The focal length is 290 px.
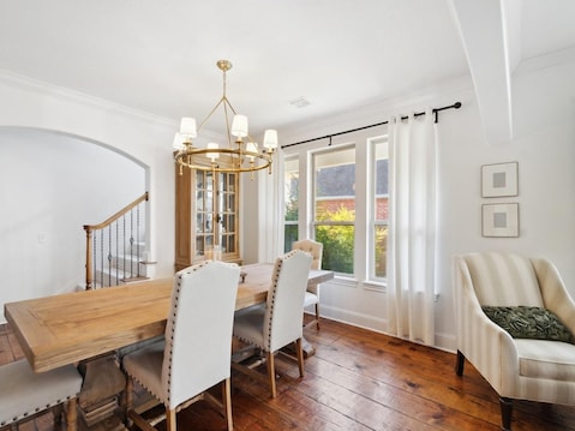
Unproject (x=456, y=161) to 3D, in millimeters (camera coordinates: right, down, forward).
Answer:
(1627, -515, 2974)

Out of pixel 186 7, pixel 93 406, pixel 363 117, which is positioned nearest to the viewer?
pixel 93 406

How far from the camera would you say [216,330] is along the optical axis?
61.4 inches

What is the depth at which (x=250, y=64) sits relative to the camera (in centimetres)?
246

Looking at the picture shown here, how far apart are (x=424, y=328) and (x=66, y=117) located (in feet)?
13.7

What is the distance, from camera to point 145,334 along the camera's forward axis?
1.39 m

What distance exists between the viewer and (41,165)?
3.74 meters

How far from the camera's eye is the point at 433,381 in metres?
2.31

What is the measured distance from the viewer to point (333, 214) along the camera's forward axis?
3.89 metres

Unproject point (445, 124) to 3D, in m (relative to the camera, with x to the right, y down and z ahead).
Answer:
(1.54, -0.89, 3.03)

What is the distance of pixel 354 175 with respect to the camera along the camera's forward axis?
3698mm

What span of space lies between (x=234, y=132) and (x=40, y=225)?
3475 millimetres

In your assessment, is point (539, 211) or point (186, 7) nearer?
point (186, 7)

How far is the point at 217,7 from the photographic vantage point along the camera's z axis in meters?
1.82

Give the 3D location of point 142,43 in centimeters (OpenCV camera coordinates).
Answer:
(-109, -126, 214)

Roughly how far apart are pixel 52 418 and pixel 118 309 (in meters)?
0.89

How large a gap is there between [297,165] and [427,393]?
3.06 metres

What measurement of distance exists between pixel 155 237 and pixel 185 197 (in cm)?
63

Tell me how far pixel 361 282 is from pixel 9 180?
15.0ft

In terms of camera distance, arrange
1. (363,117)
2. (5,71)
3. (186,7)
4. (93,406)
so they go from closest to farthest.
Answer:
(93,406)
(186,7)
(5,71)
(363,117)

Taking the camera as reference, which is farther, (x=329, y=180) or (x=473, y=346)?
(x=329, y=180)

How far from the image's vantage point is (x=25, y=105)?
2.57 m

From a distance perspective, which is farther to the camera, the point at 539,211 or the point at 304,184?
the point at 304,184
